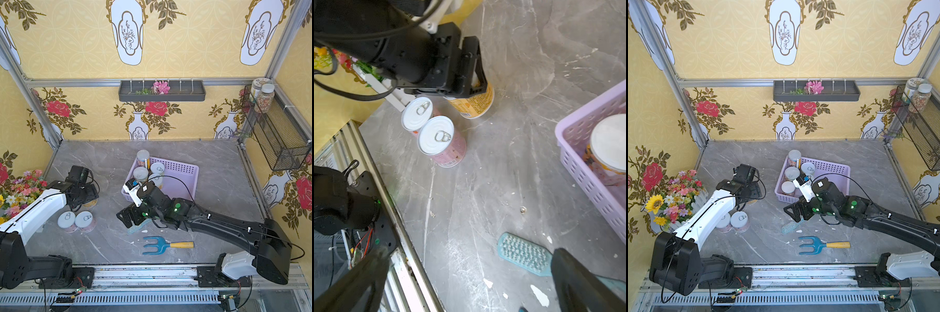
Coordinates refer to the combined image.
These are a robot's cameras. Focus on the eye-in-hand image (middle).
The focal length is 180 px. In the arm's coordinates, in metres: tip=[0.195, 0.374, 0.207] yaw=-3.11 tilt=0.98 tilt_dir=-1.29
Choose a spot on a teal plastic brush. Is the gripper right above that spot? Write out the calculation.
Teal plastic brush: at (522, 253)
Going straight down, the gripper lands at: (512, 254)
Offset right in the image ≈ 0.014 m
Offset up in the image ≈ 0.001 m
Image right, in the arm's axes = (cos(yaw), sin(yaw)) = (cos(-3.11), sin(-3.11)) = (-1.000, -0.032)
Image up, in the arm's axes = (-sin(yaw), cos(yaw)) = (0.032, -1.000)
Move = offset right × image right + offset up × image up = 0.014 × (-1.000, -0.032) + 0.001 × (0.032, -1.000) = (-0.014, -0.001) m
New position = tip + move = (0.195, 0.374) + (-0.014, -0.001) = (0.181, 0.373) m
Length of the move = √((-0.014)² + (-0.001)²) = 0.014 m
Lined up (within 0.02 m)? 0.014 < 0.02, so yes
